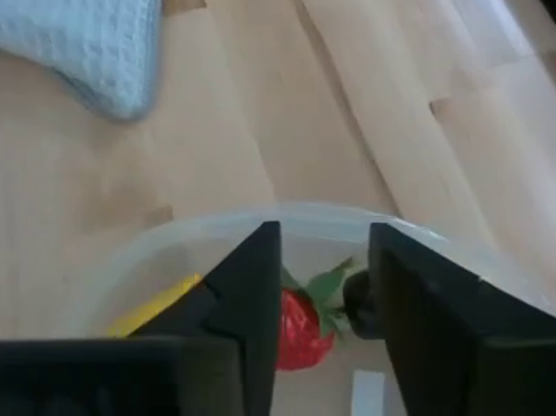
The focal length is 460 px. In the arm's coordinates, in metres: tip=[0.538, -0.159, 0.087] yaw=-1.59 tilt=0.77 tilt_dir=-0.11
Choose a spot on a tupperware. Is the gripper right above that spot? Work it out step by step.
Tupperware: pixel (321, 230)
Where the gripper would land: (305, 284)
Gap right in the picture ≈ 0.009 m
Gap up in the picture ≈ 0.024 m
Picture right, in the arm's axes = (cos(yaw), sin(yaw)) = (cos(-1.59), sin(-1.59)) = (-0.019, -1.000)
Picture up, in the arm's axes = (-sin(yaw), cos(yaw)) = (1.000, -0.019)
Move = gap right · picture right + gap up · picture up = 0.009 · (-0.019, -1.000) + 0.024 · (1.000, -0.019) = (0.024, -0.009) m
New position = tip + move = (0.538, -0.159) + (0.024, -0.009) = (0.562, -0.168) m
Distance to move = √(0.024² + (-0.009)²) = 0.026 m
Lined up (within 0.02 m)? 0.026 ≥ 0.02, so no
